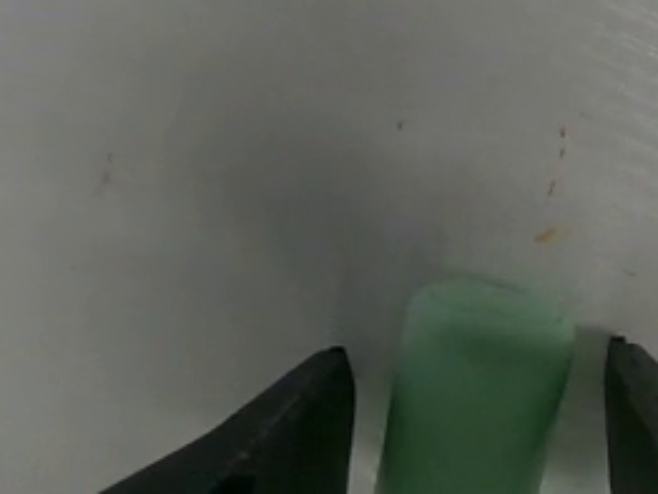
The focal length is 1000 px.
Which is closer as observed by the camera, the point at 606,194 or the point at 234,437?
the point at 234,437

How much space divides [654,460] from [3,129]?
0.106 metres

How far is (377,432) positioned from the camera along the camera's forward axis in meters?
0.158

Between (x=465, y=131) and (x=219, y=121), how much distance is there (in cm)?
3.6

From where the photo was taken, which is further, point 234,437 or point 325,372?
point 325,372

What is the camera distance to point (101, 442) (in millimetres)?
169

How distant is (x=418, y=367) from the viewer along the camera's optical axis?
13.8 cm

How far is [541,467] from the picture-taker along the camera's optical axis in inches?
5.60

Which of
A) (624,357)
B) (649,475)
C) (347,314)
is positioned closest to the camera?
(649,475)

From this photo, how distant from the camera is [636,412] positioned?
11.2 cm

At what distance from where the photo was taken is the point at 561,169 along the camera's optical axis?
139 millimetres

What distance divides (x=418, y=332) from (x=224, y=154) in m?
0.039

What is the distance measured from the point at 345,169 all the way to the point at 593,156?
36mm

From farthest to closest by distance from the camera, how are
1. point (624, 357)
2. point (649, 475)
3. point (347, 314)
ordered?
point (347, 314)
point (624, 357)
point (649, 475)

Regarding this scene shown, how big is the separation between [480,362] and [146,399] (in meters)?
0.058

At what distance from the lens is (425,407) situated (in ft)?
0.457

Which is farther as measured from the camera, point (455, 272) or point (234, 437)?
point (455, 272)

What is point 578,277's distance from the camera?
0.470 feet

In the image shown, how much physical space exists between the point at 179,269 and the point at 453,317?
0.045 m

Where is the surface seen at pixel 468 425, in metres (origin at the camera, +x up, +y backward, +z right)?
(-0.025, -0.139, 0.020)

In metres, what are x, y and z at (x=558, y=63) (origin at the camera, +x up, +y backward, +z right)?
(0.025, -0.135, 0.032)

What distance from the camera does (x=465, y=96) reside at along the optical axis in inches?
5.47

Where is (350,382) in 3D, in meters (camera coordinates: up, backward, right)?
(-0.021, -0.153, 0.004)
